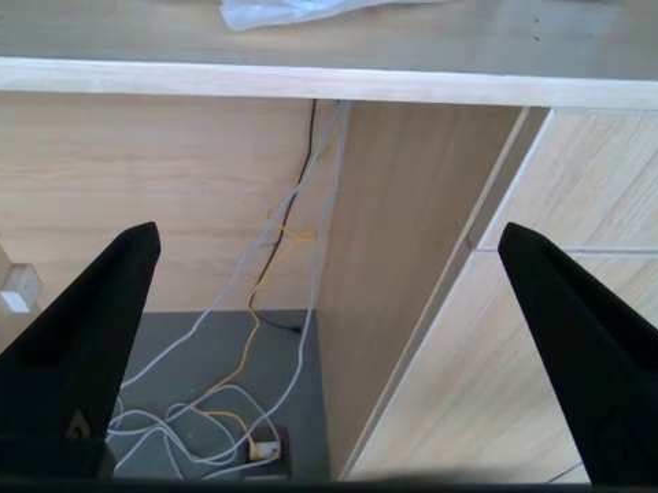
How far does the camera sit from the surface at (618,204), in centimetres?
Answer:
approximately 37 centimetres
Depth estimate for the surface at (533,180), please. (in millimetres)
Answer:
approximately 333 millimetres
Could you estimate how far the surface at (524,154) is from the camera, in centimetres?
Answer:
approximately 31 centimetres
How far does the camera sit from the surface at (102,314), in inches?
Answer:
approximately 4 inches
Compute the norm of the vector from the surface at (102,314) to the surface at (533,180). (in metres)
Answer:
approximately 0.32 metres
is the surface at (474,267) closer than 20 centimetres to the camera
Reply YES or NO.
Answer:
NO
